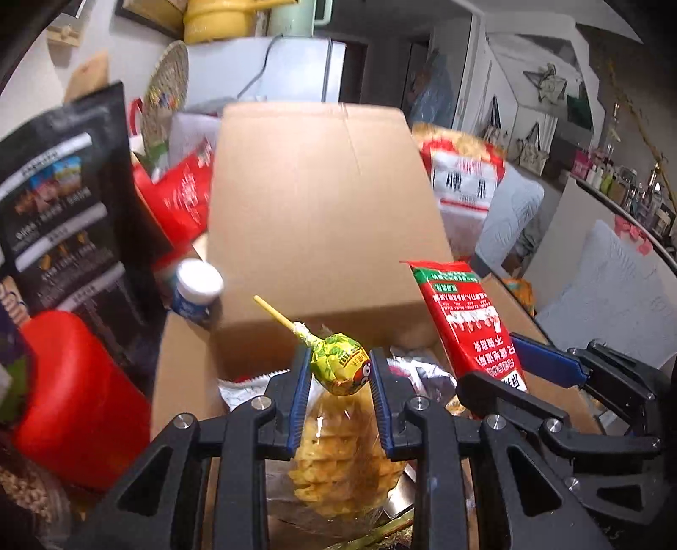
Question: Range to the small white-capped bottle @ (196, 287) (metres)?
Answer: 0.153

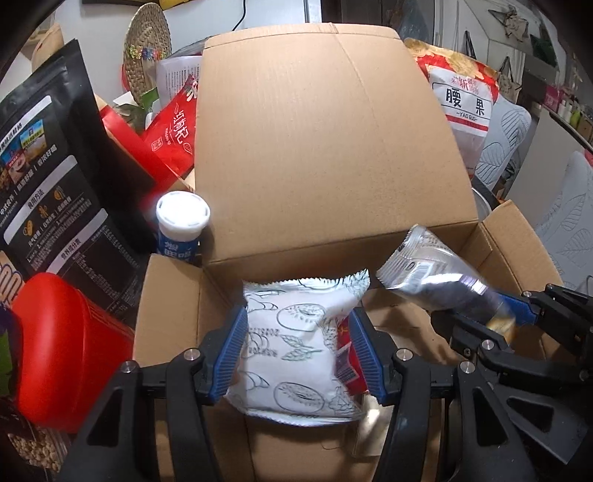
Question: Range to the cardboard box @ (334, 148) (metres)?
Answer: 0.150

